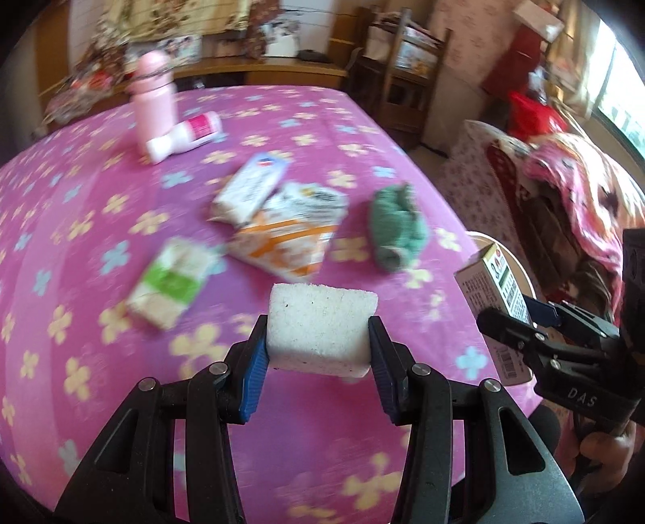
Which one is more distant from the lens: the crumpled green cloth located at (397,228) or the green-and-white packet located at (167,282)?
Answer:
That's the crumpled green cloth.
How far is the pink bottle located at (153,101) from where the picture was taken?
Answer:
23.5 centimetres from the camera.
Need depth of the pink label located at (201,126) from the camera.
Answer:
Approximately 29.6 centimetres.
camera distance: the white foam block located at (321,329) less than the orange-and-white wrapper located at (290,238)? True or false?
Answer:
true
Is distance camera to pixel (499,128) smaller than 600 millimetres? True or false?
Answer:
false
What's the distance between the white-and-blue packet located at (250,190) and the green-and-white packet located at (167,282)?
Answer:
Approximately 13.5 centimetres.
